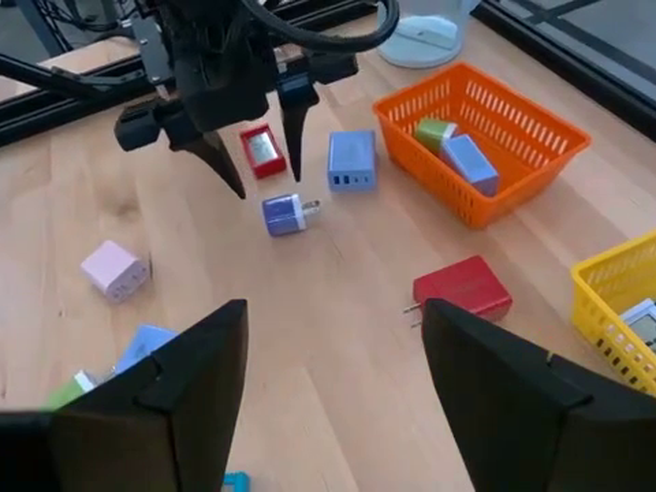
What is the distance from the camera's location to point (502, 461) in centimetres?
7.5

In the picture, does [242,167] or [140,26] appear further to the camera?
[140,26]

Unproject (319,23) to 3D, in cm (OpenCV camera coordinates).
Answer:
(-1.3, -30.8, 61.2)

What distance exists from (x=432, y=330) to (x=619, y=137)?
44.4 centimetres

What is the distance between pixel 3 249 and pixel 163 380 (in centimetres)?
49.1

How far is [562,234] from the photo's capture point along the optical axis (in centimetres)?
38.5

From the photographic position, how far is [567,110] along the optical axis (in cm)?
47.4

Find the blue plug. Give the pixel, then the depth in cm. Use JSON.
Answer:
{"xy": [289, 213], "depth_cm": 39.4}

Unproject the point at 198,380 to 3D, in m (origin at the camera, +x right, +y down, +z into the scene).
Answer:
(-0.020, 0.021, 0.068)

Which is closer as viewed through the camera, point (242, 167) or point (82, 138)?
point (242, 167)

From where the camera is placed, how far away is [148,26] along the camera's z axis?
612mm

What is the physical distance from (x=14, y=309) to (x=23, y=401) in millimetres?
97

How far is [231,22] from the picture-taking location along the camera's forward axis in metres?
0.261

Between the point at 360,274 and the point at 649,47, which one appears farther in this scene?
the point at 649,47

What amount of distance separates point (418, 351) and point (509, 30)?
0.431 meters

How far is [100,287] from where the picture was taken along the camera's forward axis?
372mm

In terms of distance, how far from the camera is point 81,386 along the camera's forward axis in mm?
310

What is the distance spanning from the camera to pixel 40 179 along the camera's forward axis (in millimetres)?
497
